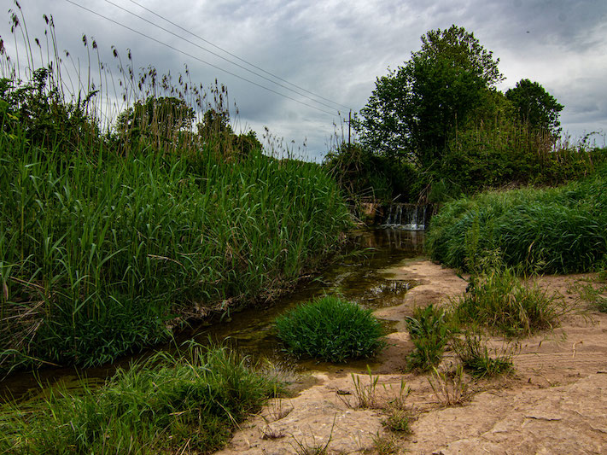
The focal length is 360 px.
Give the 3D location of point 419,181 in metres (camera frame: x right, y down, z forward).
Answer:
(4.92, -1.96, 15.51)

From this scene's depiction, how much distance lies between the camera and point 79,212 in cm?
286

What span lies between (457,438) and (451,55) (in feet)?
95.3

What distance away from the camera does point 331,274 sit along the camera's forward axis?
18.7 feet

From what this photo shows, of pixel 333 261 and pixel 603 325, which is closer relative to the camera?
pixel 603 325

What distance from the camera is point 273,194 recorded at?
5276 mm

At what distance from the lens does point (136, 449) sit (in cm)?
145

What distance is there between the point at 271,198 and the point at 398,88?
58.1 feet

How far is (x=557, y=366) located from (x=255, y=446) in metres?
1.79

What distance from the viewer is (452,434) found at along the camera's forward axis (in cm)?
153

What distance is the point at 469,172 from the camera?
13.9m

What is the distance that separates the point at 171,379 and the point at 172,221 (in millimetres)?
1859

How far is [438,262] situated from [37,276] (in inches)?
228

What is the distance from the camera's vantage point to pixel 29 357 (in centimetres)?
250

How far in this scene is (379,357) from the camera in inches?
110

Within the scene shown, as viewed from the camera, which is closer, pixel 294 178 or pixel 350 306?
pixel 350 306

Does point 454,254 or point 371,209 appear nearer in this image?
point 454,254

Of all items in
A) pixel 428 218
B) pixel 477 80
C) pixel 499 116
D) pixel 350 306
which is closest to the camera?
pixel 350 306

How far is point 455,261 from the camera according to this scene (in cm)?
571

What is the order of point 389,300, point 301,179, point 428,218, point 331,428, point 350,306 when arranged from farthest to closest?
1. point 428,218
2. point 301,179
3. point 389,300
4. point 350,306
5. point 331,428

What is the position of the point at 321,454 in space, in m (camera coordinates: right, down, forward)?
(0.07, 0.89, 1.43)

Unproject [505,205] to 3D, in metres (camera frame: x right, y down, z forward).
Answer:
(3.43, -0.38, 6.23)

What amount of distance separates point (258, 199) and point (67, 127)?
8.24 feet
